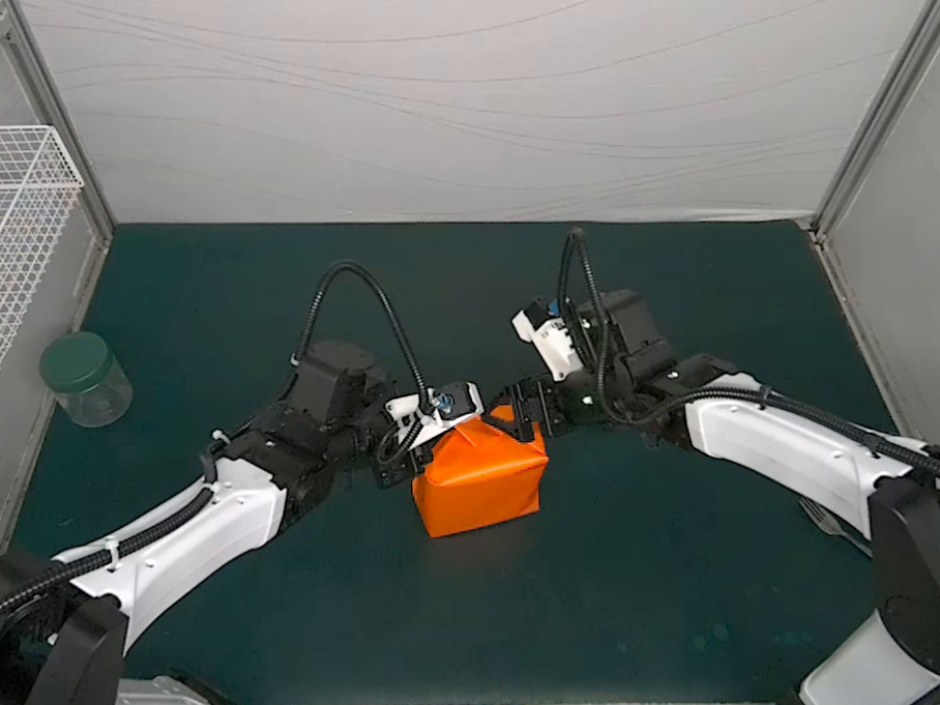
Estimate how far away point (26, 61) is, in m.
1.01
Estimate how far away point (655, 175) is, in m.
1.21
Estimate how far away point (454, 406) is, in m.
0.72
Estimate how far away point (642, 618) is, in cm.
85.4
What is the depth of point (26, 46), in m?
0.99
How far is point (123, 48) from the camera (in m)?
1.02
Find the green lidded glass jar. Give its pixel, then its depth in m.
(94, 388), 0.940 m
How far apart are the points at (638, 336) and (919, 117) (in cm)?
66.5
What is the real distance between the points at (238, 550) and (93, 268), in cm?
81.8
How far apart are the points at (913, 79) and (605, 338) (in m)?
0.69
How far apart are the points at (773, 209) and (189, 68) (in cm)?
96.9
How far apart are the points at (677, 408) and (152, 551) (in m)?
0.42
